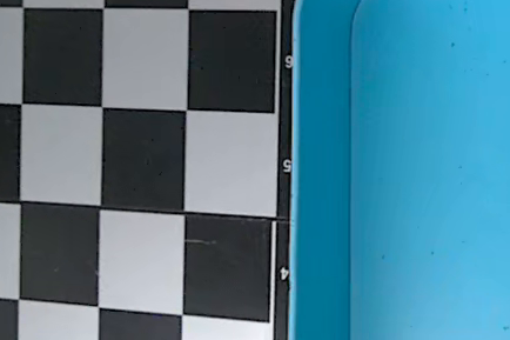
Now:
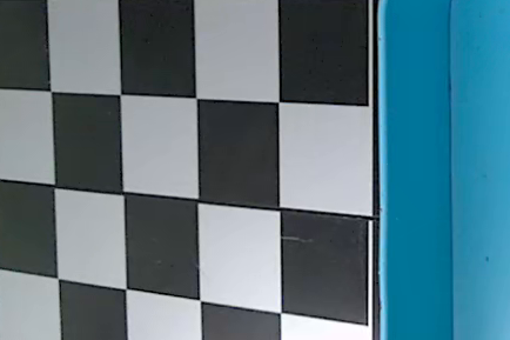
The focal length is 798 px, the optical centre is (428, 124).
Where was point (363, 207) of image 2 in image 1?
[268, 209]
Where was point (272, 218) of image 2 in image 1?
[176, 222]
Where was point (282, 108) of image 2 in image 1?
[190, 116]
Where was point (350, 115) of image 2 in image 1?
[257, 122]
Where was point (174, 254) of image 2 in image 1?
[72, 262]
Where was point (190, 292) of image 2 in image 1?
[88, 299]
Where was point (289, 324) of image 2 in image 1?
[190, 325]
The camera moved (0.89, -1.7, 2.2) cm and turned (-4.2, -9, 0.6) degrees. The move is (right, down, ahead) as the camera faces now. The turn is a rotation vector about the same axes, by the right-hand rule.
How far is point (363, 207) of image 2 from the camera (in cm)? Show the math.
Same point in image 1: (268, 209)
Lens distortion: small, but non-square pixels can throw off triangulation
Depth by eye ≈ 24.7 cm
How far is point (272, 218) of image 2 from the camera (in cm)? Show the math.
Same point in image 1: (176, 222)
Lens distortion: small, but non-square pixels can throw off triangulation
Depth by eye ≈ 25.8 cm
